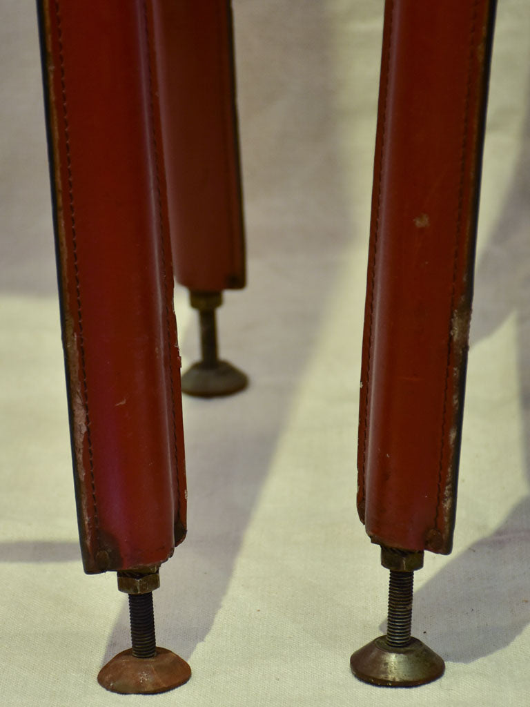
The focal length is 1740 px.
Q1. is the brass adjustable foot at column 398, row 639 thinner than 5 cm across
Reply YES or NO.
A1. YES

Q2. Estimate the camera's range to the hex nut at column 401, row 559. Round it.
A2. ~62 cm

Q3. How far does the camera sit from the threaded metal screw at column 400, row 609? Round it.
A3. ~63 cm

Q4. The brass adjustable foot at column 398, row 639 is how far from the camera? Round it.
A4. ~64 cm

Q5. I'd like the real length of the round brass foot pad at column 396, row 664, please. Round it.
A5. ~3 cm

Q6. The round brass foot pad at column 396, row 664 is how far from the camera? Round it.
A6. ~64 cm

